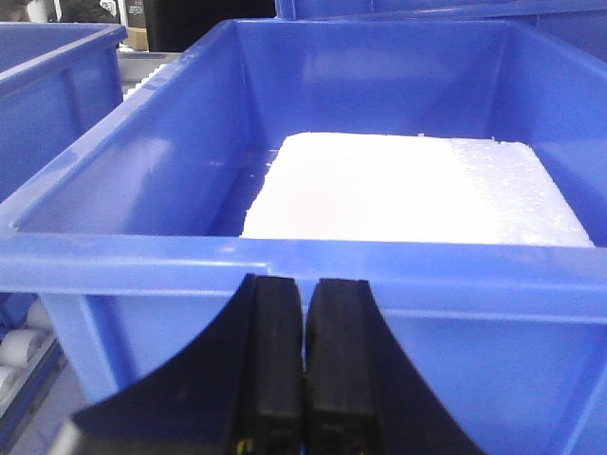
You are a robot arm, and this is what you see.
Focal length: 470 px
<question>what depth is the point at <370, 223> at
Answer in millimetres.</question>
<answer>342</answer>
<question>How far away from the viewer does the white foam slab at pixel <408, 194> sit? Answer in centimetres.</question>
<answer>37.9</answer>
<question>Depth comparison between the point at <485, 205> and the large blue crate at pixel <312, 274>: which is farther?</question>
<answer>point at <485, 205></answer>
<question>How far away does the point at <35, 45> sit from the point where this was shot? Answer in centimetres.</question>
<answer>59.2</answer>
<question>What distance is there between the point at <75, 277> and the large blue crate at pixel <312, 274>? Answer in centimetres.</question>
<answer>8.2</answer>
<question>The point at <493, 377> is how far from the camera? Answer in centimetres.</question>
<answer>19.2</answer>
